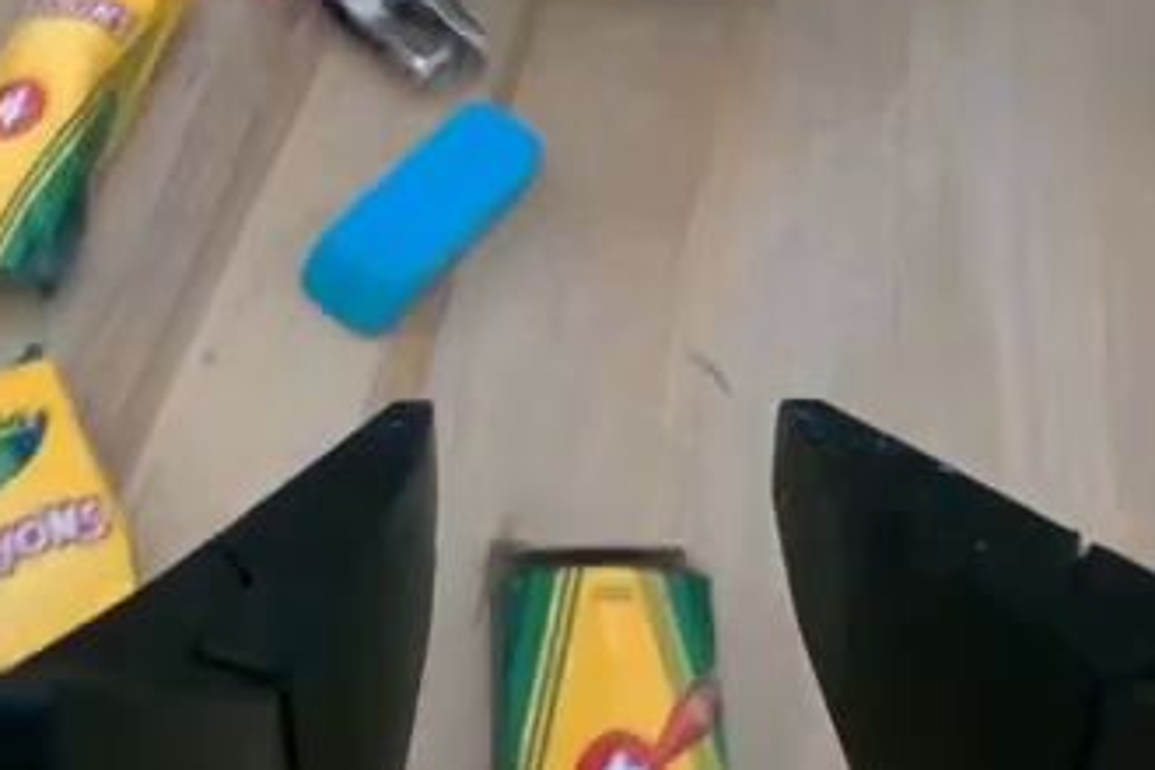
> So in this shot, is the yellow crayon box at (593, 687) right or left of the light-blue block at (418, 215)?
Right.
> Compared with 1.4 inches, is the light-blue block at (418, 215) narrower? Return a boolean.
True
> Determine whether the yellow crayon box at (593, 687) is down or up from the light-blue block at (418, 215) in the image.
Down.
